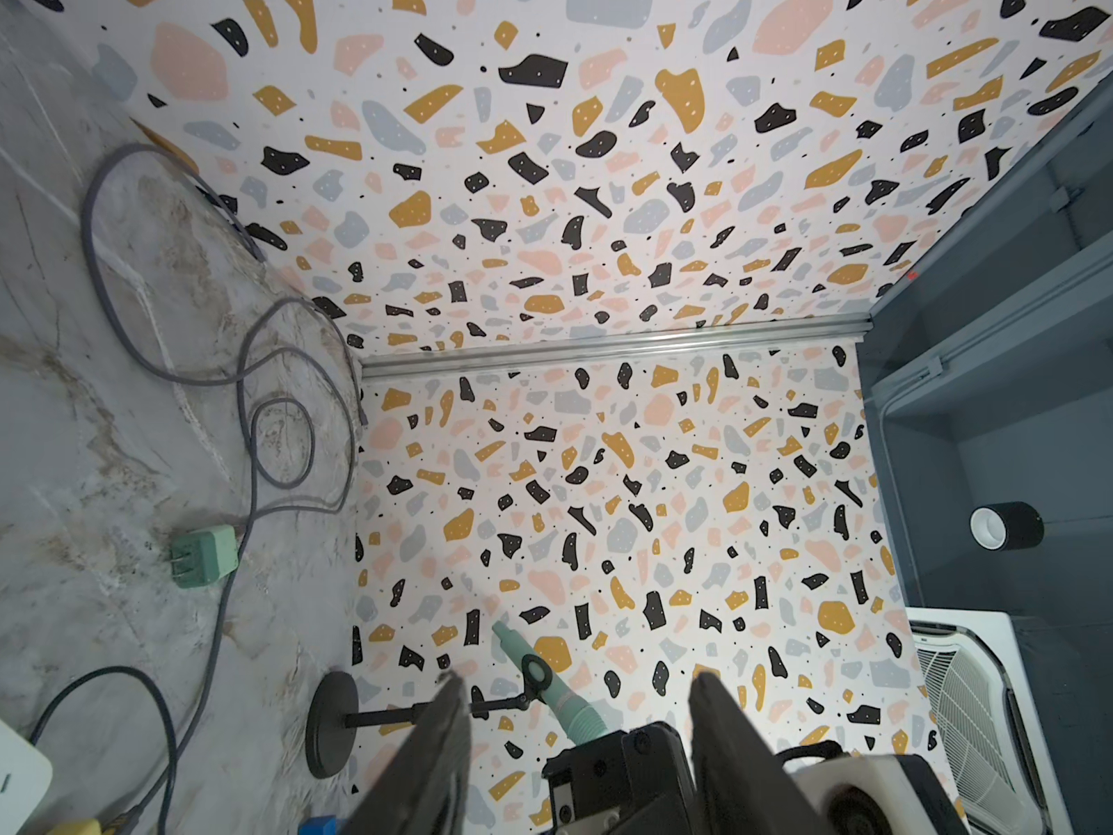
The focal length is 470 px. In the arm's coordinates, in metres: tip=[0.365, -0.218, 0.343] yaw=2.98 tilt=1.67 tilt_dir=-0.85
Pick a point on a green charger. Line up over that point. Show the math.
Green charger: pixel (204, 552)
Going straight down, the gripper lands: left of the image
Gap right in the image ≈ -0.123 m (measured parallel to the ground, though from here the point appears right of the landing spot)
Gap up in the image ≈ 0.289 m
Image right, in the arm's axes = (cos(yaw), sin(yaw)) = (cos(2.98), sin(2.98)) = (-0.987, 0.161)
Image up, in the arm's axes = (-sin(yaw), cos(yaw)) = (-0.161, -0.987)
Move = gap right * image right + gap up * image up = -0.123 * (-0.987, 0.161) + 0.289 * (-0.161, -0.987) = (0.075, -0.305) m
Target = tip + move = (0.365, -0.218) + (0.075, -0.305) = (0.440, -0.523) m
Distance to move = sqrt(0.075^2 + (-0.305)^2) = 0.314 m
Lined up already (within 0.02 m)? 0.314 >= 0.02, so no
